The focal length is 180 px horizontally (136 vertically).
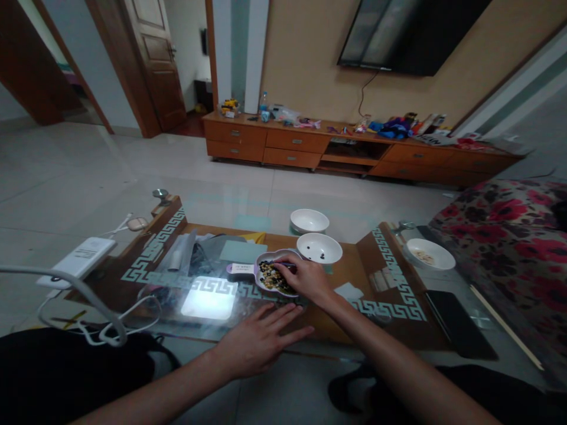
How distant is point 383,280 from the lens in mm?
842

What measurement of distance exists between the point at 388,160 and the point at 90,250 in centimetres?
215.8

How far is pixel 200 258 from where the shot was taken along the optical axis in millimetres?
678

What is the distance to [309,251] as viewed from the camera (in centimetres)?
53.6

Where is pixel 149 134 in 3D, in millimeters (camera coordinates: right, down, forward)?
(-1656, -1275, 2086)

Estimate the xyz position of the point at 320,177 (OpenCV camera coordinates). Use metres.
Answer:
(0.366, -0.473, 1.971)

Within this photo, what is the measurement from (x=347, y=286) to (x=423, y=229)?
38.49 inches

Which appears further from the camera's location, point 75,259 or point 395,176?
point 395,176

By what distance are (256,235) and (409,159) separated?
1.742m

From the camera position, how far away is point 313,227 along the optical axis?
59.7cm

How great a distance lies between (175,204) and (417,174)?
7.300ft

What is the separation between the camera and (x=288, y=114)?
156.5 centimetres

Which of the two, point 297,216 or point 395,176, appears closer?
point 297,216

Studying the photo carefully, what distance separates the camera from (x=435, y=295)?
47.2 centimetres

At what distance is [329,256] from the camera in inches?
20.54

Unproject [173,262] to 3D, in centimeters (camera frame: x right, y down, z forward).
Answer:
(-46.1, 28.1, 71.7)

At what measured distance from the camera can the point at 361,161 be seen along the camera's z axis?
187.6 centimetres

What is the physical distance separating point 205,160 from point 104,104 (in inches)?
50.02

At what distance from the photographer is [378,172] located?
6.420 ft

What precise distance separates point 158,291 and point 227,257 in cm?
31.3
